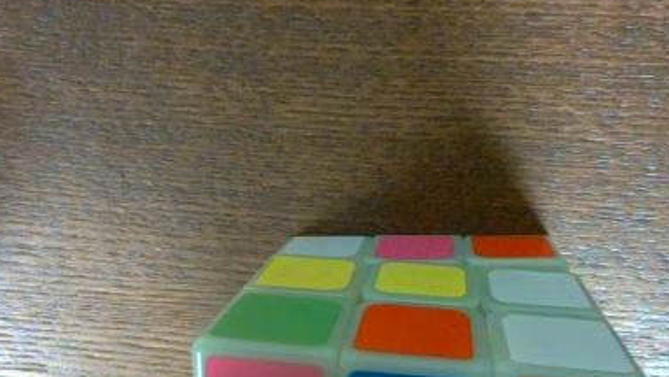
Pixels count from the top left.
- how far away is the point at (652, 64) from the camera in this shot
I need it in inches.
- About 4.2 inches.
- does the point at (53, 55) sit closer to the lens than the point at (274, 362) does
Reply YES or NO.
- NO.
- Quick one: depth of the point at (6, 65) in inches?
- About 5.2 inches.
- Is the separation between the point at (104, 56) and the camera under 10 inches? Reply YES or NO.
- YES.
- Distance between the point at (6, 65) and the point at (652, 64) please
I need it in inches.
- About 5.3 inches.
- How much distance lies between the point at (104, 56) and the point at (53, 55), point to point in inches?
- About 0.4 inches.
